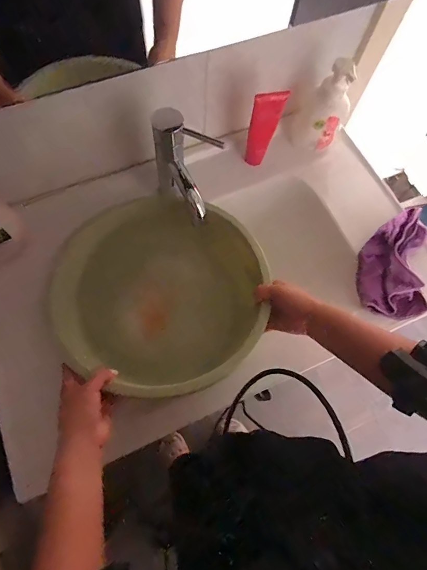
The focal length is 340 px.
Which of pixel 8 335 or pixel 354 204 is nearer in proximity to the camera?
pixel 8 335

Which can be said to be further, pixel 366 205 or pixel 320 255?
pixel 320 255

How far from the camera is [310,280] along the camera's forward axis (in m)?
0.799

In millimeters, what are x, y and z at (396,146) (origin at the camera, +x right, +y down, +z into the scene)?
(841, -639, 1579)

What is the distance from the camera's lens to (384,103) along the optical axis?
4.918ft

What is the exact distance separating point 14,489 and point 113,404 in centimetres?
21.2

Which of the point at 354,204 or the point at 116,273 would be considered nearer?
the point at 116,273

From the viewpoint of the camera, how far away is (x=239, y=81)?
62.2 cm

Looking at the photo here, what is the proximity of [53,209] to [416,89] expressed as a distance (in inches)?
62.01

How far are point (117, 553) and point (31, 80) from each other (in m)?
0.693

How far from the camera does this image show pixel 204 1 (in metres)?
0.604

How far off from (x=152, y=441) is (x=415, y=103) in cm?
165.5

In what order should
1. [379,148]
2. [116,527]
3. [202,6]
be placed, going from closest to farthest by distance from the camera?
[116,527] < [202,6] < [379,148]

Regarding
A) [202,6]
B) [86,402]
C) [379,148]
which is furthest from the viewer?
[379,148]

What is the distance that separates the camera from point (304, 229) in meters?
0.756

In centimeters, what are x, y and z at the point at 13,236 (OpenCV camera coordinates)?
(-32.7, -8.0, 54.2)

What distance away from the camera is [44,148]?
534 millimetres

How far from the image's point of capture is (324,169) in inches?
27.16

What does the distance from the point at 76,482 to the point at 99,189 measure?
17.69 inches

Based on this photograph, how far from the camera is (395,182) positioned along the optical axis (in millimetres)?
1687

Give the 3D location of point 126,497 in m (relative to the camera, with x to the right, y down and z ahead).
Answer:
(-0.099, 0.241, 0.386)

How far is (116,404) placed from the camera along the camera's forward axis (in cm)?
43.5

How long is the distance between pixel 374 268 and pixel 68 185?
21.80 inches
